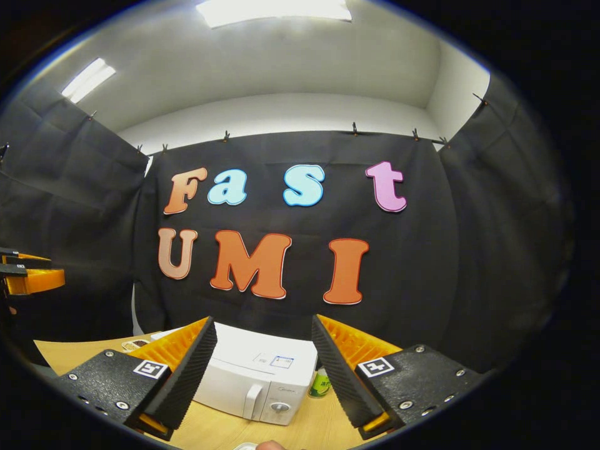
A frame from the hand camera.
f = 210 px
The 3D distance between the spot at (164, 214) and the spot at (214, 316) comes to 665 millimeters.
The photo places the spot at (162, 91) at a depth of 1284 millimeters.
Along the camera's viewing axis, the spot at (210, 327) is 121 millimeters out.
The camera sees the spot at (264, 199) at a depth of 839 millimeters.
